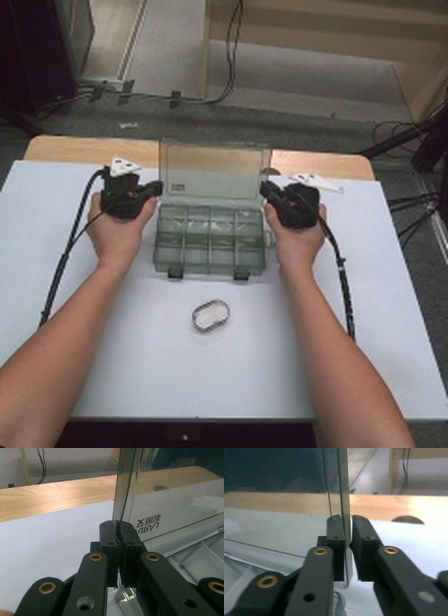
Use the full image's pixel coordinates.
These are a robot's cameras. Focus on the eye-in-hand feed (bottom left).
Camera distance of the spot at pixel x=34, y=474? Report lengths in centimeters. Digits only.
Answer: 139.9
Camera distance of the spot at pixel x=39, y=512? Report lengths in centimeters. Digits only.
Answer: 21.9
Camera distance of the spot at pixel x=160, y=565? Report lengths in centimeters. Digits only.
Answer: 6.7
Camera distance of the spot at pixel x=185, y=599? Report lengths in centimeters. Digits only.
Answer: 5.1
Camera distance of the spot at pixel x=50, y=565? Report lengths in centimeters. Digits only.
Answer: 14.9
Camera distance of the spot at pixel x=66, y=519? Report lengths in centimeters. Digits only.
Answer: 19.6
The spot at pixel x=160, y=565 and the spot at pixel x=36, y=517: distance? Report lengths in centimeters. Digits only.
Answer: 17.1
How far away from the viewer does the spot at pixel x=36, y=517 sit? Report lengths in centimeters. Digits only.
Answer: 18.6
